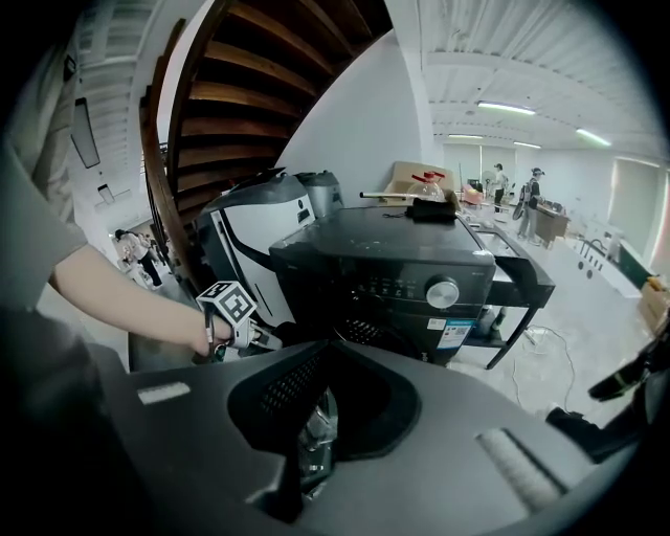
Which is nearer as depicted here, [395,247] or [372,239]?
[395,247]

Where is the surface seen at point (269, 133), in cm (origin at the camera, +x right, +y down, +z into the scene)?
(-62.3, -126.9, 122.2)

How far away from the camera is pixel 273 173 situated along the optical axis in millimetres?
713

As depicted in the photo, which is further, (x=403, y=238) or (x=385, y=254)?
(x=403, y=238)

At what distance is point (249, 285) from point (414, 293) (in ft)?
2.651

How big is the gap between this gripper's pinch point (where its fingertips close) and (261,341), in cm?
24.1

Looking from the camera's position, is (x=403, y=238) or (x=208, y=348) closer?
(x=208, y=348)

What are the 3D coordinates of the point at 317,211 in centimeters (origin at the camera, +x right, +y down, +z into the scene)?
(-12.9, -42.3, 126.0)

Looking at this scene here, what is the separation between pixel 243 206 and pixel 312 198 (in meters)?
0.693

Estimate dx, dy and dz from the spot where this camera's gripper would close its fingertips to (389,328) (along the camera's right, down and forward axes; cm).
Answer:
(15.6, 11.8, 27.8)

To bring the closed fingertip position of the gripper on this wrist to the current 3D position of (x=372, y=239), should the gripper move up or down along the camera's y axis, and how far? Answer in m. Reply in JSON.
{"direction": "up", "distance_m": 0.114}

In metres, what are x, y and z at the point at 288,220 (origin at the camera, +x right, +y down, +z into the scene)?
(-0.214, -0.205, 0.722)

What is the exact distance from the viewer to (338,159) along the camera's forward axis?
1468 millimetres

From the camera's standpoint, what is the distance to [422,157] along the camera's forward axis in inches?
46.76

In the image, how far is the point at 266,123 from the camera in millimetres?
1154

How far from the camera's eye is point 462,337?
29.7 centimetres

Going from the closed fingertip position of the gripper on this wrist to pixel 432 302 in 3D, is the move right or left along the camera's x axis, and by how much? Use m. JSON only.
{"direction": "right", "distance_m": 0.199}

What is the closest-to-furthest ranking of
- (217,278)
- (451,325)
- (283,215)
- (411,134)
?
(451,325) < (283,215) < (217,278) < (411,134)

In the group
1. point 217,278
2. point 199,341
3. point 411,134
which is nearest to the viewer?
point 199,341

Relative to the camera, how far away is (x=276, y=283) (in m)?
0.769

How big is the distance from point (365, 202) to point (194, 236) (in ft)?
6.487

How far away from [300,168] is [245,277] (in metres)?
1.469

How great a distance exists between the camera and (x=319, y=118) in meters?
1.269

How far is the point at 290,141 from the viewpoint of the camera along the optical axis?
1.498 m

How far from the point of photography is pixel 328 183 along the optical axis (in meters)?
1.256

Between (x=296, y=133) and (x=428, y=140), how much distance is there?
144.6 centimetres

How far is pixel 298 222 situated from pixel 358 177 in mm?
1076
